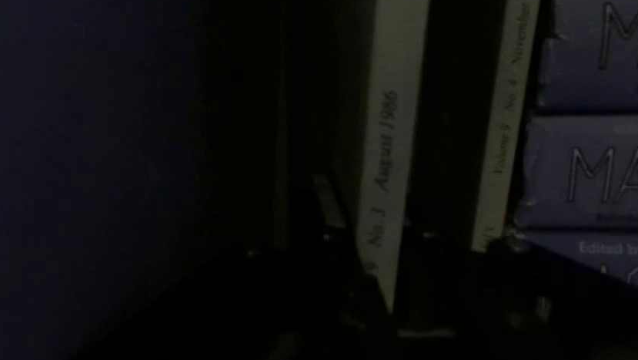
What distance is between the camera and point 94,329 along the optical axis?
93 millimetres

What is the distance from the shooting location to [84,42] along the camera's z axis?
0.077 m

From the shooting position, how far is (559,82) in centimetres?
16.8

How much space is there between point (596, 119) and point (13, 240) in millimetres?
168

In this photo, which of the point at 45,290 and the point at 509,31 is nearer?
the point at 45,290

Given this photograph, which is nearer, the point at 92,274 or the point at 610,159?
the point at 92,274

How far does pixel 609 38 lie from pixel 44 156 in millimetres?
157

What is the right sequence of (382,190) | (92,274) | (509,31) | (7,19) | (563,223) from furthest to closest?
(563,223)
(509,31)
(382,190)
(92,274)
(7,19)

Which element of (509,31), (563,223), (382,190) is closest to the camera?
(382,190)

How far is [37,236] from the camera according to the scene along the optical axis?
72 mm

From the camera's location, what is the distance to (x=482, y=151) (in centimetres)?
18.2

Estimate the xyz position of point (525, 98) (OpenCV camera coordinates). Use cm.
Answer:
(6.4, -2.6, 17.5)

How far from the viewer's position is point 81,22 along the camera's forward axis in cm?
7.5

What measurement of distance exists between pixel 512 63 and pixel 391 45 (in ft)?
0.247

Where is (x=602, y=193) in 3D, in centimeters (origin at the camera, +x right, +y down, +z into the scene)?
(8.9, 0.4, 18.3)

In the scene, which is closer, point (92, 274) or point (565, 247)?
point (92, 274)

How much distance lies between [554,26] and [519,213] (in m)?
0.062

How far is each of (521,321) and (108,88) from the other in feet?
0.268

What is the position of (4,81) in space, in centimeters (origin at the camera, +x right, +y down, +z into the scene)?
(-3.9, -1.2, 6.0)

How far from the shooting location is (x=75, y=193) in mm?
80

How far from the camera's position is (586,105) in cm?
17.2

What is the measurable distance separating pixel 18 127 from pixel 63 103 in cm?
1.0

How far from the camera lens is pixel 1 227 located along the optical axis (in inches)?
2.51
